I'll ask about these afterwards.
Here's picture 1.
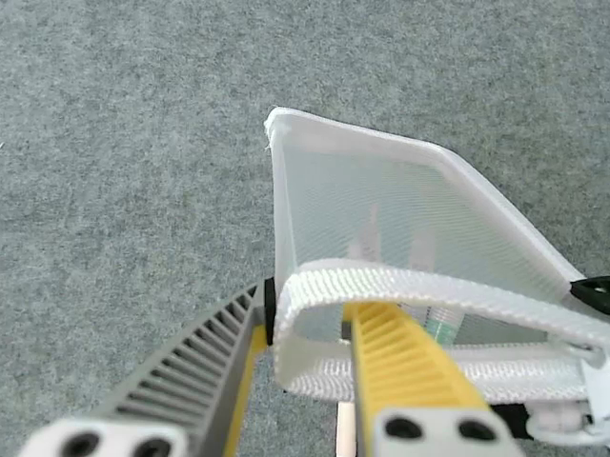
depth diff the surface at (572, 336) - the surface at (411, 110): -20 centimetres
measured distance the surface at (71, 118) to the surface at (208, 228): 12 centimetres
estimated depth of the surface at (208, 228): 28 centimetres
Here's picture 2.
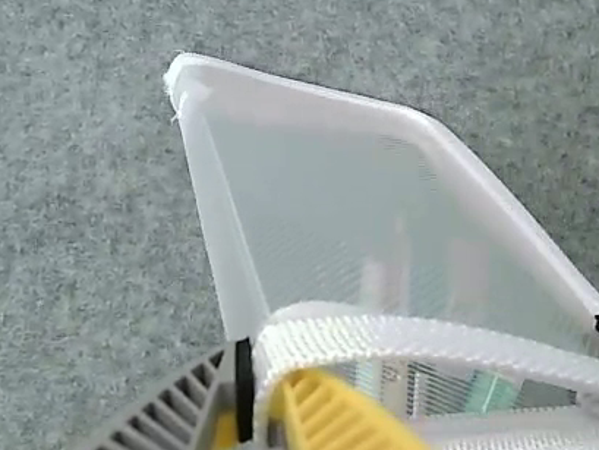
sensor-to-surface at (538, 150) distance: 32 centimetres
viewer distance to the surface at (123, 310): 29 centimetres
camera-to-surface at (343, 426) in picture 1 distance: 25 centimetres
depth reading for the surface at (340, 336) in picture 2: 11 centimetres
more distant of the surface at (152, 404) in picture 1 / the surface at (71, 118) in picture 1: The surface at (71, 118) in picture 1
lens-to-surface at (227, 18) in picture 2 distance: 32 centimetres
